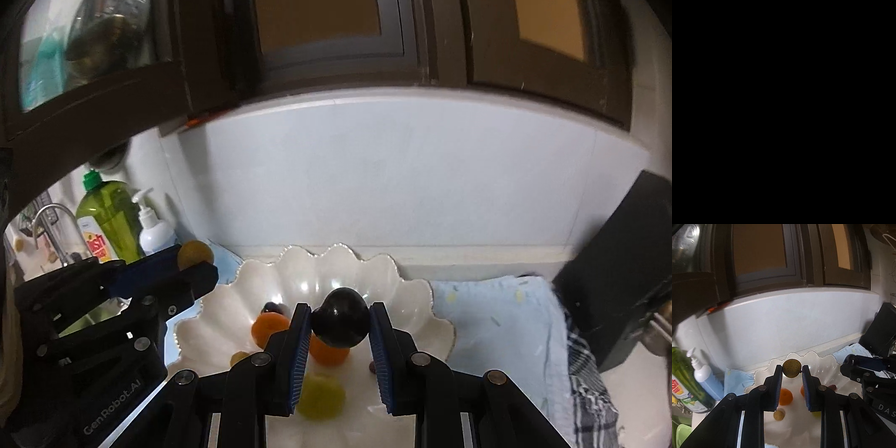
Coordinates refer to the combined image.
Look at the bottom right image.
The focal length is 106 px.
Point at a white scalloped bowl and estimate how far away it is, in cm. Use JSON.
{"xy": [821, 362], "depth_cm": 31.3}
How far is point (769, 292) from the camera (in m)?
0.274
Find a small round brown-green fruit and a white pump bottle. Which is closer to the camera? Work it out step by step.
Small round brown-green fruit: pixel (792, 368), depth ≈ 11.5 cm
White pump bottle: pixel (703, 375), depth ≈ 19.4 cm
Depths: 11.5 < 19.4
Closer to the camera: small round brown-green fruit
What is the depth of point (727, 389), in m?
0.259
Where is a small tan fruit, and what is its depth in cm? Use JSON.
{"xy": [779, 415], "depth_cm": 20.3}
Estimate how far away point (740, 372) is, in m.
0.289
